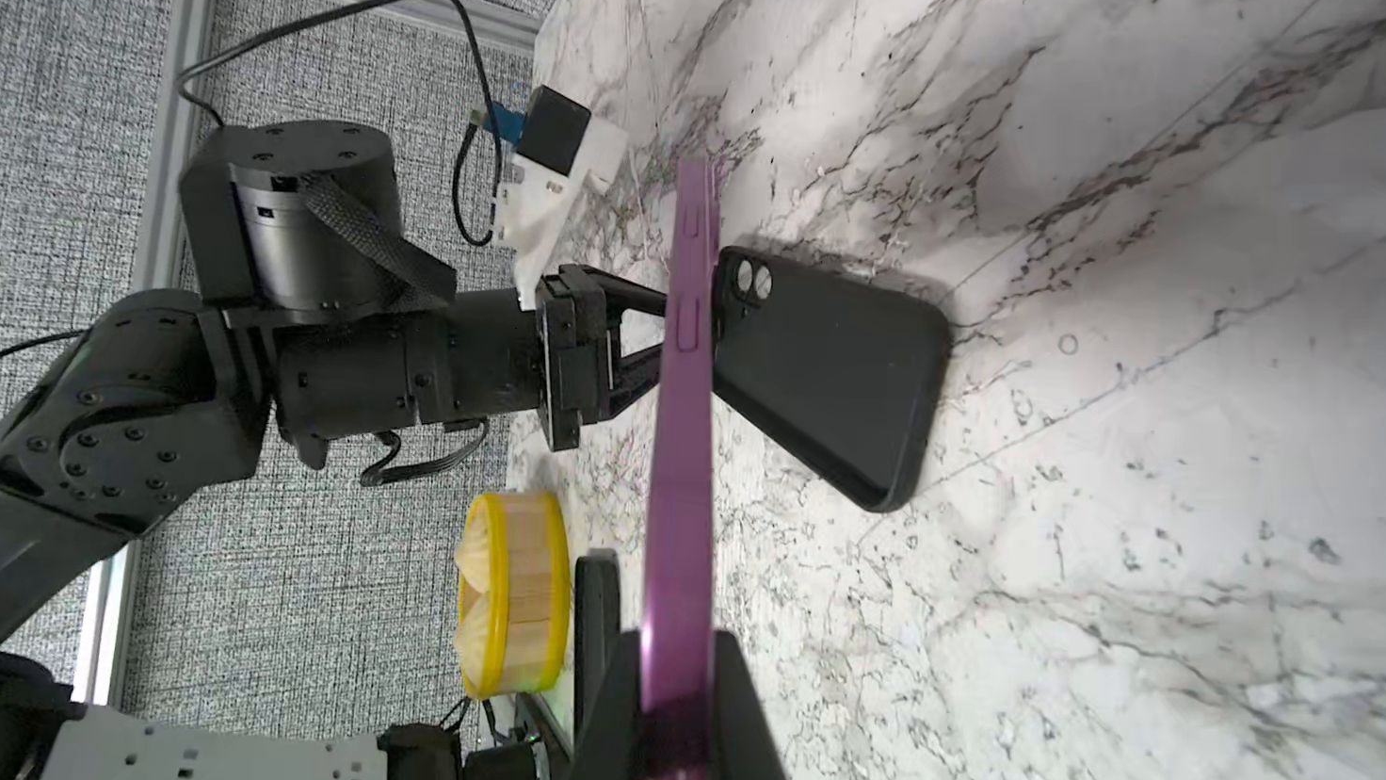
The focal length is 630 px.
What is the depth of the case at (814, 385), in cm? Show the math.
True size ≈ 7.5 cm
Edge pixels: (796, 458), (843, 275)
Size in pixels = √((843 − 796)² + (458 − 275)²) = 189 px
Depth = focal length × true size ÷ size in pixels = 630 × 7.5 ÷ 189 = 25.0 cm
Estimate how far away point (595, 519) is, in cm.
49.6
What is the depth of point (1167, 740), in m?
0.150
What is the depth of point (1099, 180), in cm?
17.5
